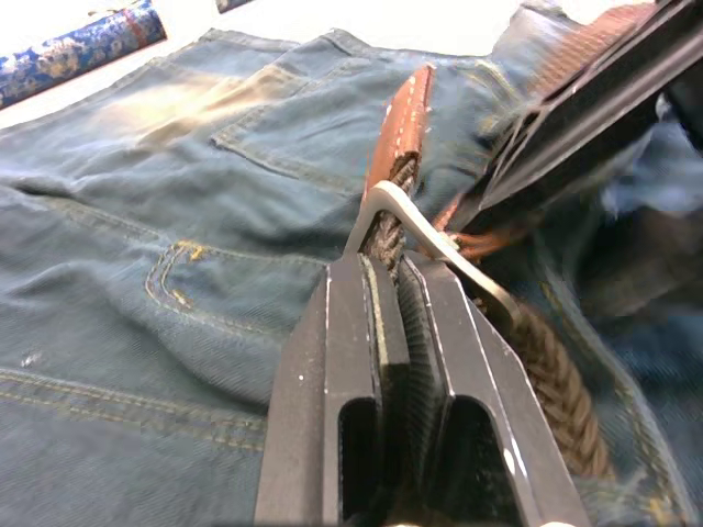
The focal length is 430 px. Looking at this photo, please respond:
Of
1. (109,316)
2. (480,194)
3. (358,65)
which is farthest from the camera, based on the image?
(358,65)

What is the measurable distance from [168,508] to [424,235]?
11.1 centimetres

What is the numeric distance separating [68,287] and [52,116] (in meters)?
0.26

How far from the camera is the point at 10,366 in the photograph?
17.6 centimetres

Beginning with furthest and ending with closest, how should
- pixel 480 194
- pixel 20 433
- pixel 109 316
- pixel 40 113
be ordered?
pixel 40 113 → pixel 109 316 → pixel 20 433 → pixel 480 194

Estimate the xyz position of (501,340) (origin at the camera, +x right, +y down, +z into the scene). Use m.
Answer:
(0.023, 0.012, 0.065)

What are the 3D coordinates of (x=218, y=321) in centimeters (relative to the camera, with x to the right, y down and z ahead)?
(-5.3, 2.4, 17.0)

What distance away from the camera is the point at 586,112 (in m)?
0.10

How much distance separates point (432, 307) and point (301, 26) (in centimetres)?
47.8

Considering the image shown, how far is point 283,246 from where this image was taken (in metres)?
0.19

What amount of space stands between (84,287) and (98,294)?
0.44 inches

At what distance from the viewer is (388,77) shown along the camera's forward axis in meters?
0.31

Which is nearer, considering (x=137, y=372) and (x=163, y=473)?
(x=163, y=473)

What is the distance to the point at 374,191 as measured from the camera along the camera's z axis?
10.0cm

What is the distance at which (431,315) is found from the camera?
0.07 m

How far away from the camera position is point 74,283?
0.20 metres

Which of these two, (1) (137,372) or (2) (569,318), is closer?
(2) (569,318)

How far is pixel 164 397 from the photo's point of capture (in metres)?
0.15

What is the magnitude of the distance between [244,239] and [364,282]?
13.8cm

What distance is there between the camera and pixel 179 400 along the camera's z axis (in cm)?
15.1

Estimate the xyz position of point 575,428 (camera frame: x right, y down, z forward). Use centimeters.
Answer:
(4.6, 3.5, 8.7)

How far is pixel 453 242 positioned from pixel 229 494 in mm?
98

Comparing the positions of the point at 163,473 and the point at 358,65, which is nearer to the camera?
the point at 163,473
